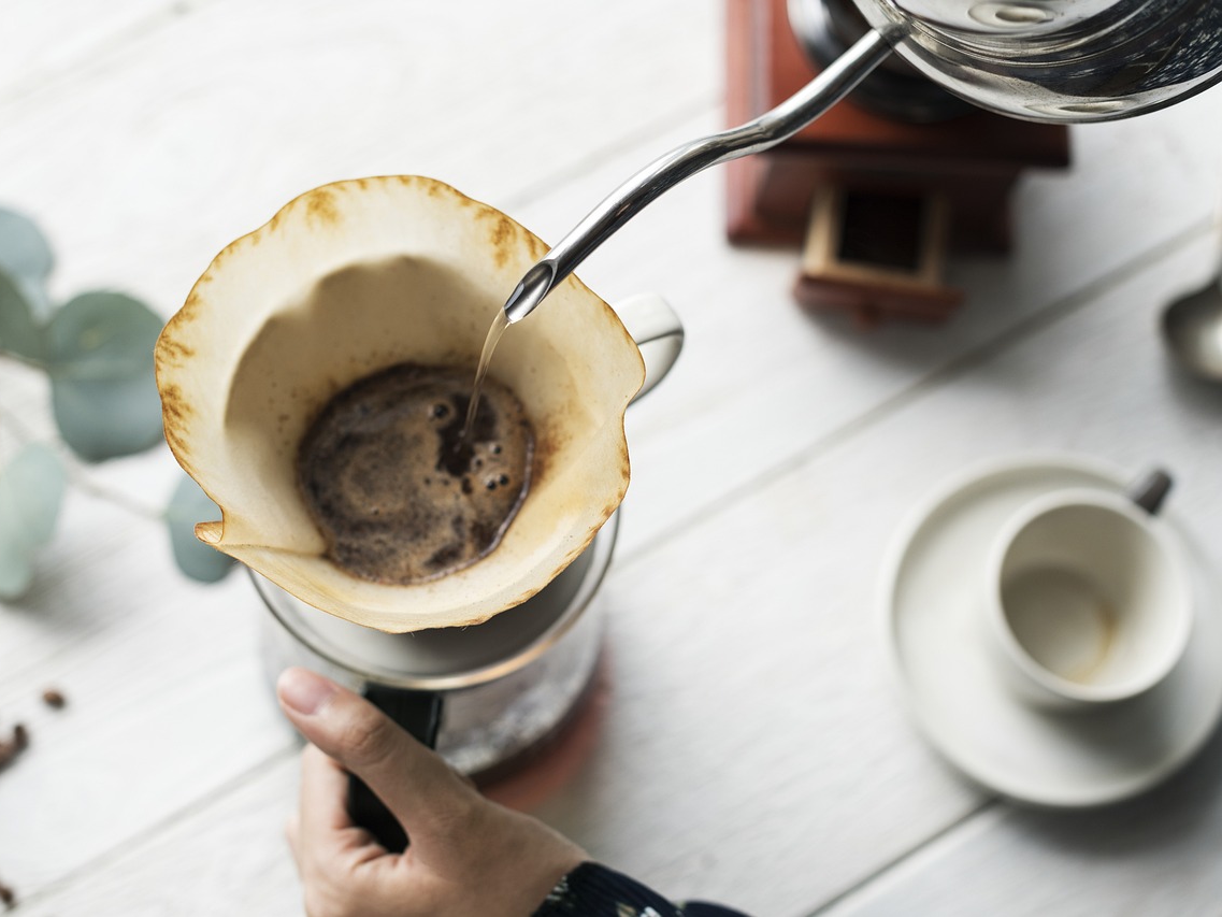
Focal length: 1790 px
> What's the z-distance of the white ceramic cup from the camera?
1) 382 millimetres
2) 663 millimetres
2
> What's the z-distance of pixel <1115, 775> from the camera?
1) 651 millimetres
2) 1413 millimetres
1
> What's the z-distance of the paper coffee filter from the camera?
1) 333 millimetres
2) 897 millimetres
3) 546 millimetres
3
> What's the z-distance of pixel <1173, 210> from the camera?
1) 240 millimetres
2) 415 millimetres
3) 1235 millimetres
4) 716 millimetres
4
